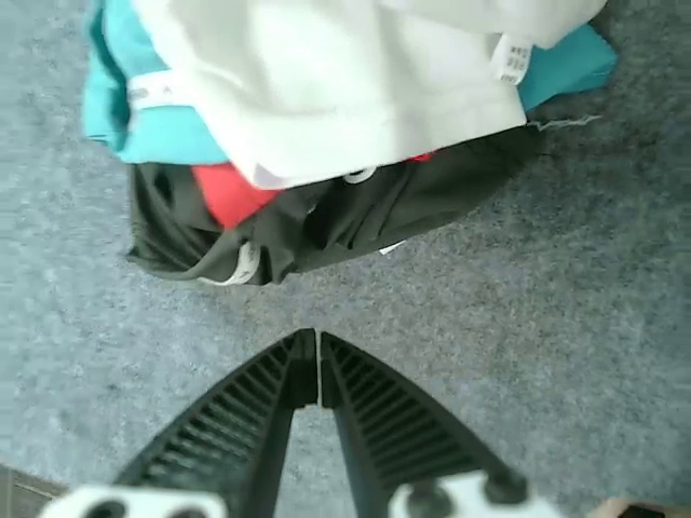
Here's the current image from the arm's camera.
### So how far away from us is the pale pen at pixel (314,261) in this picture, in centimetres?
Not in the image.

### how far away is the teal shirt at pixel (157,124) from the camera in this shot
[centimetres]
16.2 centimetres.

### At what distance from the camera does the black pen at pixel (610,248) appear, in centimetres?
Not in this picture.

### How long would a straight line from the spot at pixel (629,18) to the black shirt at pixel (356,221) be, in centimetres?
13.5 centimetres.

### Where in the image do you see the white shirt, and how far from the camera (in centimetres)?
(346,87), 12.2 centimetres

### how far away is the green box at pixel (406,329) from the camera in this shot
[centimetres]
Not in frame.

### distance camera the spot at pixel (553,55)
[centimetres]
17.3 centimetres.

